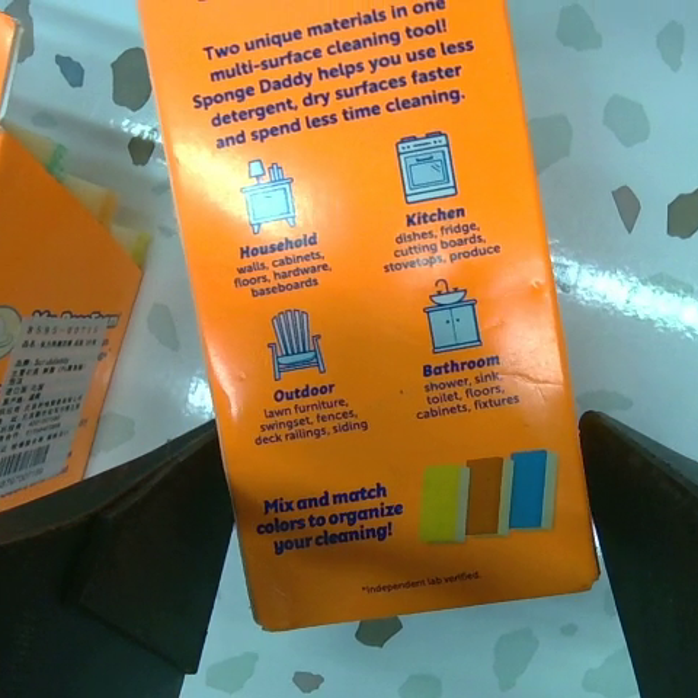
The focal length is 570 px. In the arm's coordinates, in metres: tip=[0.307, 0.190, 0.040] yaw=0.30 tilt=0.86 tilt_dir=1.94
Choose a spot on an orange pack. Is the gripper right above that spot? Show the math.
Orange pack: pixel (345, 137)
Going straight down, the gripper lands at: (411, 426)
Offset right in the image ~ -0.009 m
Offset up in the image ~ 0.060 m
Image right, in the arm's axes = (cos(yaw), sin(yaw)) = (cos(0.30), sin(0.30)) = (0.955, 0.296)
Image up, in the arm's axes = (-sin(yaw), cos(yaw)) = (-0.296, 0.955)
Move = offset right * image right + offset up * image up = -0.009 * (0.955, 0.296) + 0.060 * (-0.296, 0.955) = (-0.026, 0.055) m
Target = tip + move = (0.307, 0.190) + (-0.026, 0.055) = (0.281, 0.245) m
Length of the move = sqrt((-0.026)**2 + 0.055**2) = 0.061 m
Lined up (within 0.02 m)? 0.061 >= 0.02, so no
